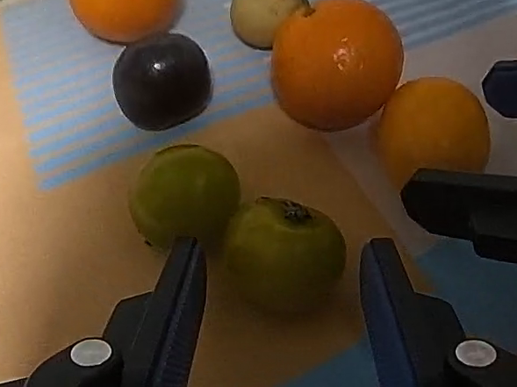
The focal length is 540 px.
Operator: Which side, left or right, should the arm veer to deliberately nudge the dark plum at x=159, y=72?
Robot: left
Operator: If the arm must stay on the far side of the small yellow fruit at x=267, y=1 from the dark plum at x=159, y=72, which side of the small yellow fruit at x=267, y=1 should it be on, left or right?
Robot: right
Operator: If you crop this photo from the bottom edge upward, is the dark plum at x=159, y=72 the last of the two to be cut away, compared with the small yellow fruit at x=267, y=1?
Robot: no
